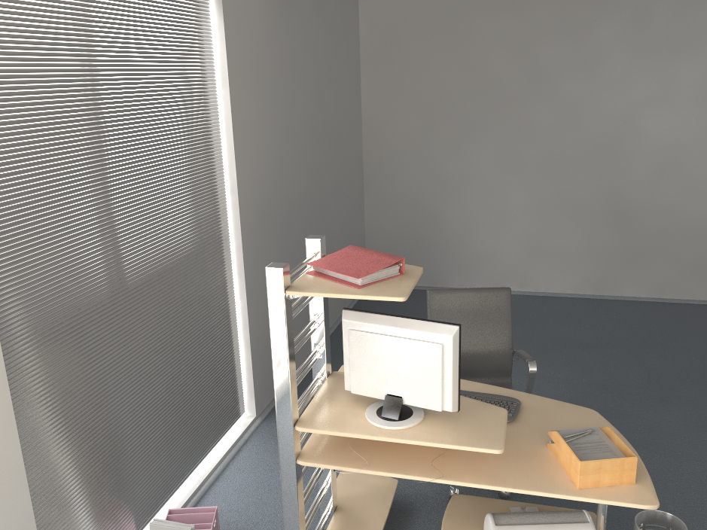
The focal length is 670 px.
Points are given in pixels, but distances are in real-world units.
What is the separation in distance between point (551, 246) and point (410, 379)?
448 centimetres

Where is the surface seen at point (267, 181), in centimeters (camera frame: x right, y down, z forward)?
(-59, -57, 457)

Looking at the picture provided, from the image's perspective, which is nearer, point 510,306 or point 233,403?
point 510,306

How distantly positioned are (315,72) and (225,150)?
5.54 feet

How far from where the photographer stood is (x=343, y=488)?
356 centimetres

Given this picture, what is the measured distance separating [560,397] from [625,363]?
33.6 inches

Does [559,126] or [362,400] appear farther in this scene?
[559,126]

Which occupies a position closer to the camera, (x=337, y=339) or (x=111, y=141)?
(x=111, y=141)

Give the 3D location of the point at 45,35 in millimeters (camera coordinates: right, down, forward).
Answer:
(-1186, -883, 2572)

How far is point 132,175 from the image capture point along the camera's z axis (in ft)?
10.4

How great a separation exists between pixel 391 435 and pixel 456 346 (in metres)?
0.43

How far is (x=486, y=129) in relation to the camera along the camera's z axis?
6630 millimetres

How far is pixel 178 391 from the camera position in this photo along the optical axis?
143 inches

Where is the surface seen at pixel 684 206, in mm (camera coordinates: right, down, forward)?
(3131, -552, 6350)

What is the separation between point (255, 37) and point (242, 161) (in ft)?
2.69

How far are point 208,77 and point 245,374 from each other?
192cm

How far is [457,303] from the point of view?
3.86 metres

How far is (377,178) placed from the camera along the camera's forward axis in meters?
7.06

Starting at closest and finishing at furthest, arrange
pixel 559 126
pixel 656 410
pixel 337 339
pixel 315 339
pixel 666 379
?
pixel 315 339 → pixel 656 410 → pixel 666 379 → pixel 337 339 → pixel 559 126

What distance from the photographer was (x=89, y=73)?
283 centimetres

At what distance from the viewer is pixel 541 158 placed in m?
6.57

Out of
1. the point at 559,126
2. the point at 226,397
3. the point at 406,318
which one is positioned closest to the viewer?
the point at 406,318

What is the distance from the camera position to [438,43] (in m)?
6.53
